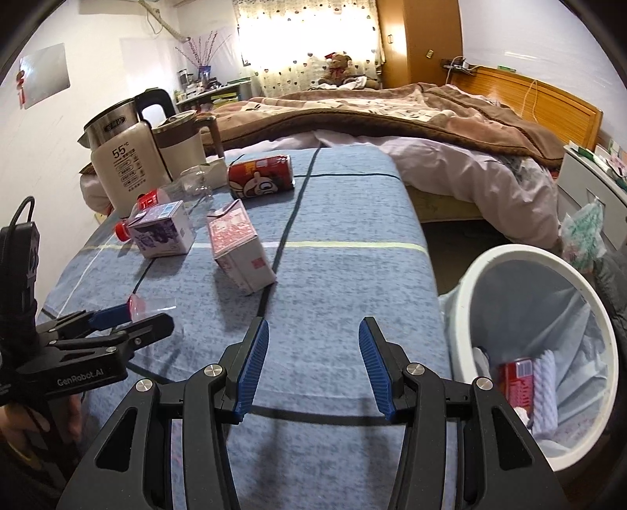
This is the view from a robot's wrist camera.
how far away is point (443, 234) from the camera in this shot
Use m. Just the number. 0.743
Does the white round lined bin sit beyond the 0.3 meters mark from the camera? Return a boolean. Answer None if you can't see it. False
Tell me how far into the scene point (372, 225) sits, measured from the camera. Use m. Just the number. 0.243
